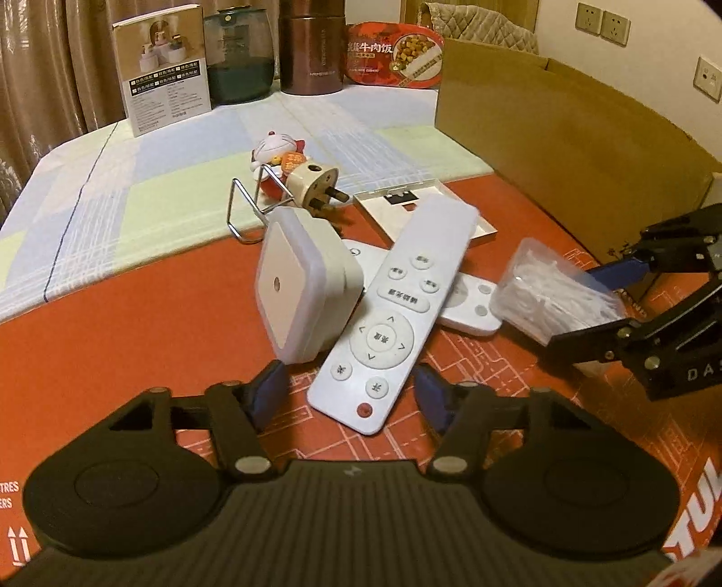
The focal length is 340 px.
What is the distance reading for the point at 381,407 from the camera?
0.478 ft

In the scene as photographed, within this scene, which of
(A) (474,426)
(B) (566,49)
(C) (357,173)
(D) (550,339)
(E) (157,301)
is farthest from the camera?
(B) (566,49)

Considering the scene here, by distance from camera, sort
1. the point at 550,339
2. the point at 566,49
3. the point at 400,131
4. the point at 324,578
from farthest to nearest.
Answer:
the point at 566,49
the point at 400,131
the point at 550,339
the point at 324,578

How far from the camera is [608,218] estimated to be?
0.708ft

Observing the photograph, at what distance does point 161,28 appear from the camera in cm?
30.1

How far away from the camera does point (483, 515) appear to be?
1.79 inches

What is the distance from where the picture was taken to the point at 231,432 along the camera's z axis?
73mm

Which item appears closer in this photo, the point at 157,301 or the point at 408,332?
the point at 408,332

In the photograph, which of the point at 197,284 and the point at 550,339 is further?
the point at 197,284

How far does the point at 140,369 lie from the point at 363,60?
0.592 metres

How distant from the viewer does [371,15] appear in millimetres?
630

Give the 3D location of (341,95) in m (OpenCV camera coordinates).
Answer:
(-0.018, -0.310, 0.485)

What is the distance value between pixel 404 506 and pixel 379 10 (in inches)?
34.78

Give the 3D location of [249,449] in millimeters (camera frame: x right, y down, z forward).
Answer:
(-23, 36, 66)

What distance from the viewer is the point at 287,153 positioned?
0.258 metres

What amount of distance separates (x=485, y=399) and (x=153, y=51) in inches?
20.77

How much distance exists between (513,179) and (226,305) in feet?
0.975

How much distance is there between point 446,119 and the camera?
379 mm

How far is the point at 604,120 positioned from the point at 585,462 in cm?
25.7

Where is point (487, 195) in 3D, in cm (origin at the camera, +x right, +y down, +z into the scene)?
(12.9, -8.8, 29.7)

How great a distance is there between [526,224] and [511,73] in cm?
15.0

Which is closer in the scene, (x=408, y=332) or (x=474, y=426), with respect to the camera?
(x=474, y=426)

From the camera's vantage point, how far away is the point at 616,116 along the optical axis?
171 mm
